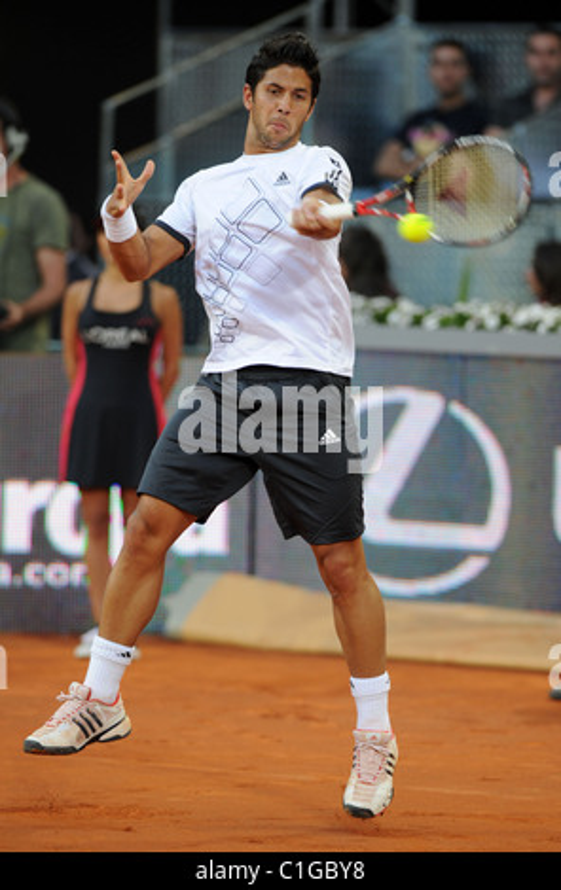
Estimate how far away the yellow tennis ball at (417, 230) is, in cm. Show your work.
Endpoints: (396, 227), (433, 227)
Real size ~ 10.1 cm
Size in pixels = 433 - 396 = 37 px
Focal length ~ 3240 px
Depth = focal length * real size / size in pixels = 3240 * 10.1 / 37 = 884.4 cm
